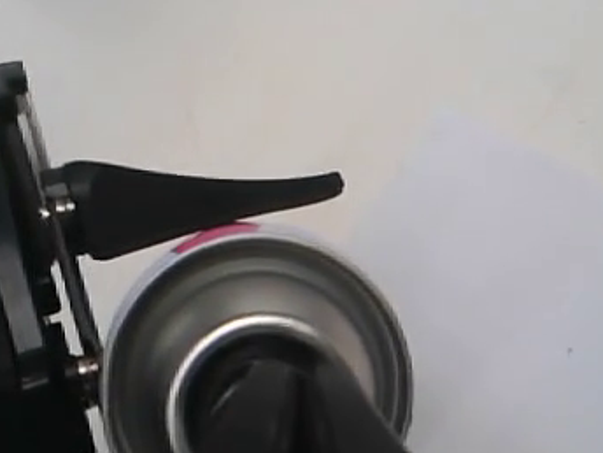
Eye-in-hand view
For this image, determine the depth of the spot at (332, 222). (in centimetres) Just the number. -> 38.1
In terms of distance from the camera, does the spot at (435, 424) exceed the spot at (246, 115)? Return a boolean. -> false
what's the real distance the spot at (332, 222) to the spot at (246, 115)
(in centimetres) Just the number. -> 10.8
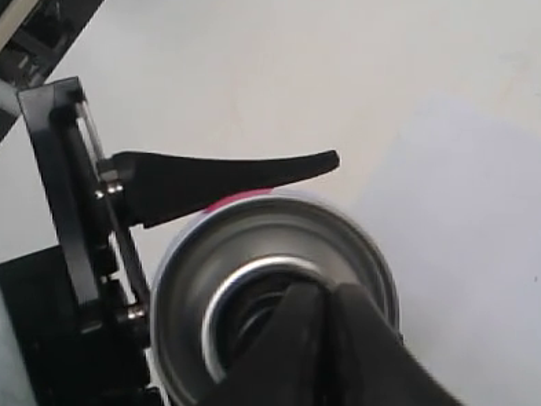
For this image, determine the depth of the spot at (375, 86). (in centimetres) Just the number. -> 39.6
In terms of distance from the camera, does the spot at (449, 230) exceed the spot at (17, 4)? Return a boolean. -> false
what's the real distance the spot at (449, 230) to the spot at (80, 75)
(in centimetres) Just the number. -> 56.0
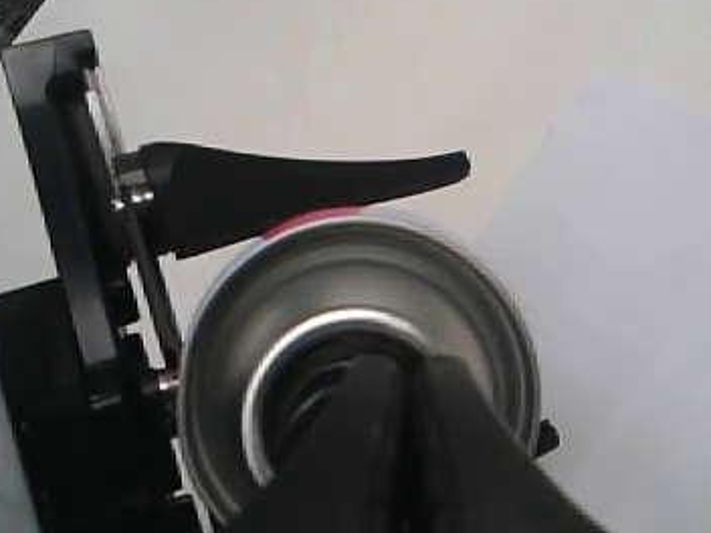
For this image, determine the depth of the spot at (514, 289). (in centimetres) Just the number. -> 33.8
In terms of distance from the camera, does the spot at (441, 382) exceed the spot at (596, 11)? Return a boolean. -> false
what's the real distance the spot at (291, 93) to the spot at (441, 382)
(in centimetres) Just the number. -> 39.8
